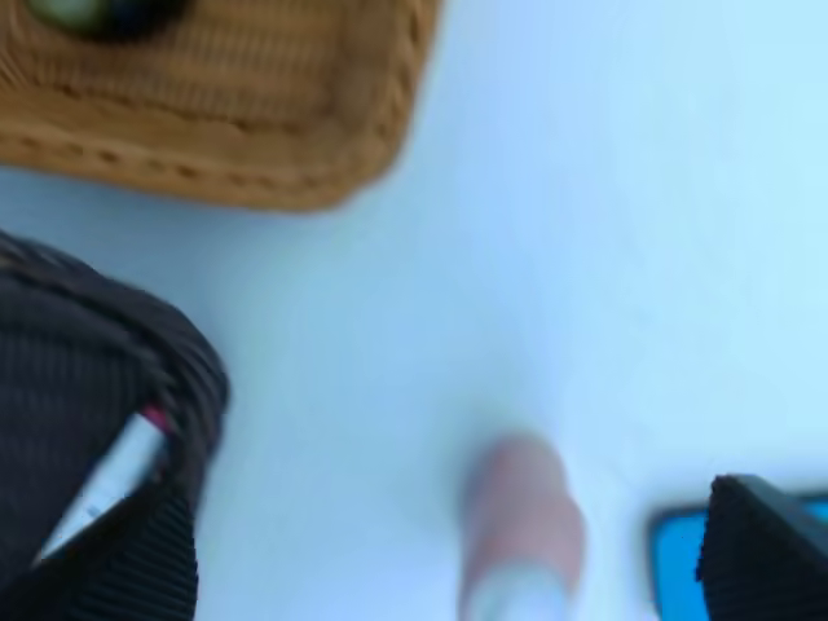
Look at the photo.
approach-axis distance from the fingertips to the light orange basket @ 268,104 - 20.0 cm
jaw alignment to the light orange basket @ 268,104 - Left 5.9 cm and up 3.3 cm
